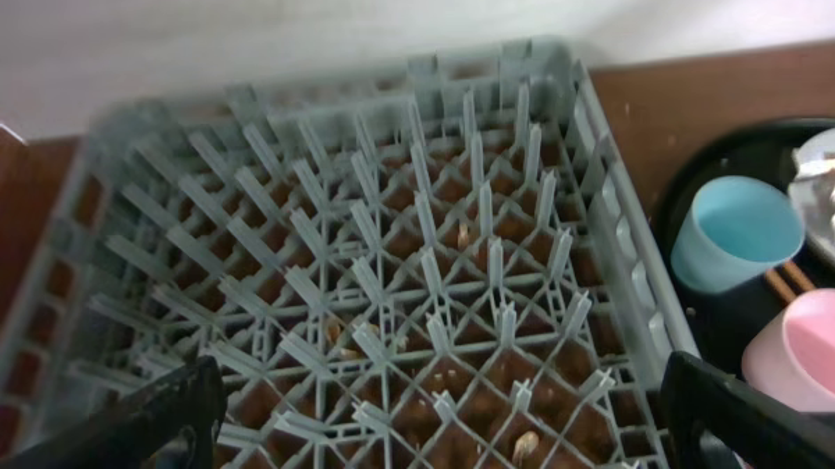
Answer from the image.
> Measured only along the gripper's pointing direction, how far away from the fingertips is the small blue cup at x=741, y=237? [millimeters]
265 millimeters
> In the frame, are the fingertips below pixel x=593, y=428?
no
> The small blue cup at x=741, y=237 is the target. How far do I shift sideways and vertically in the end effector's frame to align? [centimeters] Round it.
25 centimeters to the right; 11 centimeters down
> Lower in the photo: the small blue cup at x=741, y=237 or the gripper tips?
the gripper tips
